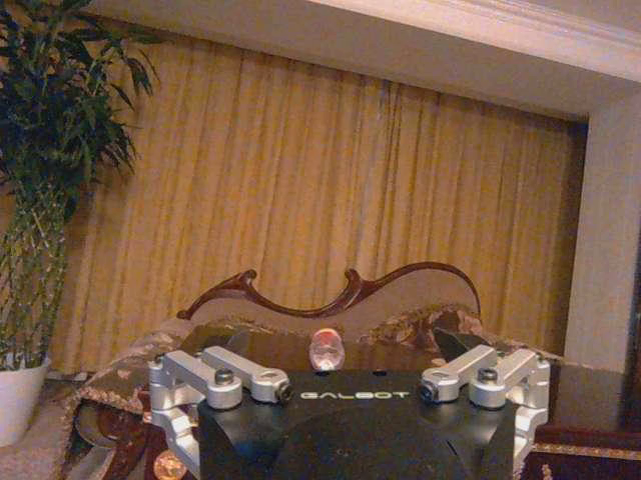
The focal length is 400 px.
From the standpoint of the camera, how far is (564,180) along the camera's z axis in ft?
10.061

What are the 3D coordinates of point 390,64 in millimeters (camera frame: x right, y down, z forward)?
(441, -1156, 2506)

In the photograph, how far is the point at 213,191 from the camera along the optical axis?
260.9 centimetres

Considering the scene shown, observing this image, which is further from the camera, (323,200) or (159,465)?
(323,200)

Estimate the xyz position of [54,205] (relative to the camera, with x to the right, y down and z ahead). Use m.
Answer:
(-1.260, -0.188, 1.853)

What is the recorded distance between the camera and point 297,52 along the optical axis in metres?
2.550

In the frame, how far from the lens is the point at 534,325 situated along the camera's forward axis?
301.3cm

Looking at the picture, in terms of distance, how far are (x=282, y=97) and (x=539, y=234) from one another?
218.0 centimetres

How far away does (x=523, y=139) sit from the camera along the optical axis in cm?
302.8

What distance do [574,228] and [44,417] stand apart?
3683 mm

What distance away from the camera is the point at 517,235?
9.821ft

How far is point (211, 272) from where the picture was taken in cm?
261.4

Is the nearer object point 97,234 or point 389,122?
point 97,234

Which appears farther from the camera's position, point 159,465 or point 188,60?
point 188,60

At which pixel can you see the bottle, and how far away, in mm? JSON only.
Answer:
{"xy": [327, 350], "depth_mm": 716}

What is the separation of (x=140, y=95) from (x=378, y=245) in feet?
6.090

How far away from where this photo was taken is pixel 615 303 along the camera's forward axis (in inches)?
89.47

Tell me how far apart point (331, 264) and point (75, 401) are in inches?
73.03
